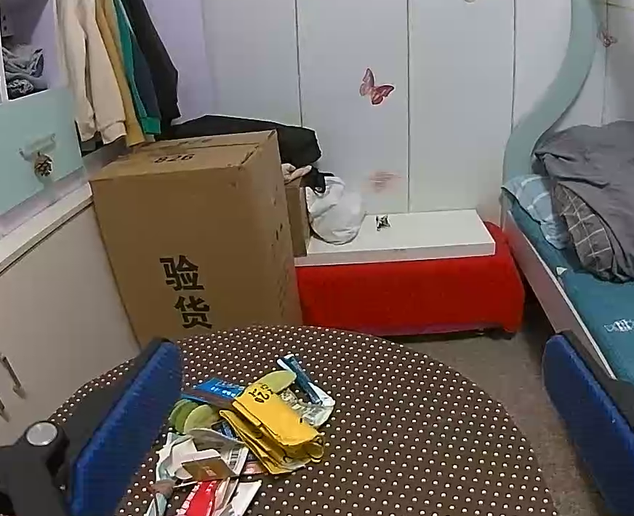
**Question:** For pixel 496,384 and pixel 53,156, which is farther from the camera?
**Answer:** Pixel 496,384.

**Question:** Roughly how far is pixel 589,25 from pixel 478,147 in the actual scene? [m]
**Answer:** 0.66 m.

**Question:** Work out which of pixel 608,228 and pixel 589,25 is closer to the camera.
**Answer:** Pixel 608,228.

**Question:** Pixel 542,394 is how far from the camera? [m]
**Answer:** 1.28 m.

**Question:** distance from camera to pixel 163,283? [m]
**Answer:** 1.15 m.

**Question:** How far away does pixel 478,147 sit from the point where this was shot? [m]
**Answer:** 1.59 m.

